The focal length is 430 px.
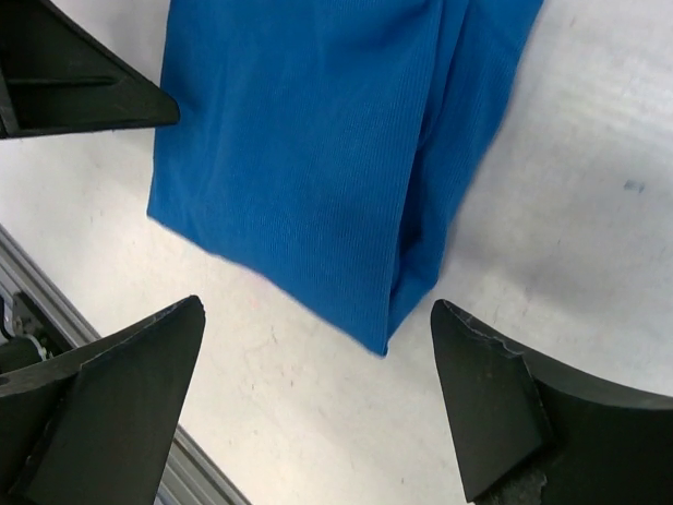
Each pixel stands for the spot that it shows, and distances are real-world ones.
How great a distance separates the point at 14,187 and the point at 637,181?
613 millimetres

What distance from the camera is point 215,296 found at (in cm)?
33.1

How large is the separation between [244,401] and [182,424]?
0.099m

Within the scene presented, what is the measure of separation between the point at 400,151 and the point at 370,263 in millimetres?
54

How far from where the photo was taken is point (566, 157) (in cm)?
18.4

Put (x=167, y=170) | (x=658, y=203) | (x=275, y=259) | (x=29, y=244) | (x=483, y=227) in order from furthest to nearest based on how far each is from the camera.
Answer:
(x=29, y=244), (x=167, y=170), (x=275, y=259), (x=483, y=227), (x=658, y=203)

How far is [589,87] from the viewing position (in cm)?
17.5

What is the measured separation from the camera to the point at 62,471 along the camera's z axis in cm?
7.3

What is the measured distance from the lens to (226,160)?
0.248 meters

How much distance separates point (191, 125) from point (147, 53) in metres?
0.104

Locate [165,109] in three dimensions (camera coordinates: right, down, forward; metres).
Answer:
(-0.095, -0.079, 0.237)

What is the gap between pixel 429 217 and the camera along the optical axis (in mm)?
206

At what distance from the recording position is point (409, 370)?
24.5 cm

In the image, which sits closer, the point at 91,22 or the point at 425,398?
the point at 425,398

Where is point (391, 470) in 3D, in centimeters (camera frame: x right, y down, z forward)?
(3.4, 13.7, 26.4)

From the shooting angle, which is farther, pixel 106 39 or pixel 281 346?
pixel 106 39

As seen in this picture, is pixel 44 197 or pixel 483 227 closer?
pixel 483 227

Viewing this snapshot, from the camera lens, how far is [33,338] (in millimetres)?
505

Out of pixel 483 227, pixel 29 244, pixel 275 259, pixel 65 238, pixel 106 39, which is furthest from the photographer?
pixel 29 244

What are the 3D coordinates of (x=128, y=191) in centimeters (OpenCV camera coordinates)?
(-18.3, -5.4, 37.3)

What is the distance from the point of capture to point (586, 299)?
0.189 m

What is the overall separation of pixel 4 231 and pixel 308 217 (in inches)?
21.13

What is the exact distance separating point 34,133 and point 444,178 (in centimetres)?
19.4
